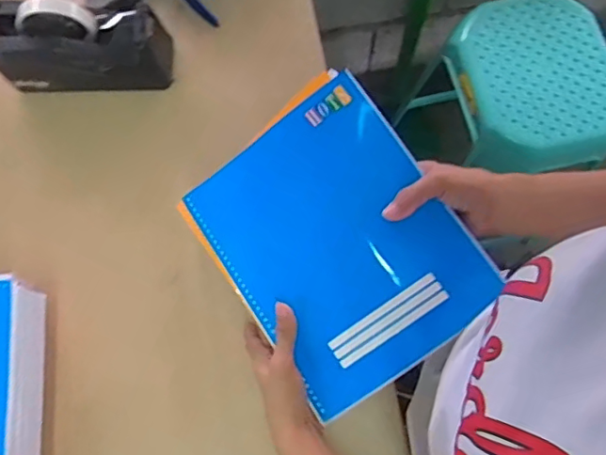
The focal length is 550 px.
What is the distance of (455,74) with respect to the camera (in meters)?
1.13

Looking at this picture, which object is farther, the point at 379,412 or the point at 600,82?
the point at 600,82

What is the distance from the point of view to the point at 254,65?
762mm

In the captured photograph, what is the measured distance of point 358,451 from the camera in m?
0.64

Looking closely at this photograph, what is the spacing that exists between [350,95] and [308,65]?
28.5 centimetres

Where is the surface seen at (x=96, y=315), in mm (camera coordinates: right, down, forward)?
(-254, 108, 675)

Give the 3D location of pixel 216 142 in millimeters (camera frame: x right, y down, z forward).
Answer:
(-121, -119, 771)

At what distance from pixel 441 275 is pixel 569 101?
723mm

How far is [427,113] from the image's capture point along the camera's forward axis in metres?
1.73

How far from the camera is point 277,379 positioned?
49.1cm

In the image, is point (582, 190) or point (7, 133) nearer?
point (582, 190)

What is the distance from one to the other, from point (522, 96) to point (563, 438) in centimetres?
91.1

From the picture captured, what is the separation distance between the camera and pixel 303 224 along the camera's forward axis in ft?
1.70

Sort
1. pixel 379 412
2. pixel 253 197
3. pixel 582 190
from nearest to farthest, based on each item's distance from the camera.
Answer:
pixel 582 190
pixel 253 197
pixel 379 412

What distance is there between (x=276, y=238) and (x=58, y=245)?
1.143 feet

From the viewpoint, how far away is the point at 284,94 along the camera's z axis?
77.3cm

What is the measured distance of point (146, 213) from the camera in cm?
73.7

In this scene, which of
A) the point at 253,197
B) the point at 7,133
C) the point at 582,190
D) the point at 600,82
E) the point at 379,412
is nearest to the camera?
the point at 582,190

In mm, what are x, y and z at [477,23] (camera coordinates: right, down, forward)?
(343, -402, 1080)

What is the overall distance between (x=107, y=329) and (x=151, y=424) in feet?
0.41

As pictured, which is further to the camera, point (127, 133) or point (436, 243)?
point (127, 133)

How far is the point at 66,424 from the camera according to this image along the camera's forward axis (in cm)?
63.5

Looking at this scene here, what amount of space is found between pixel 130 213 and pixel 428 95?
1180 millimetres
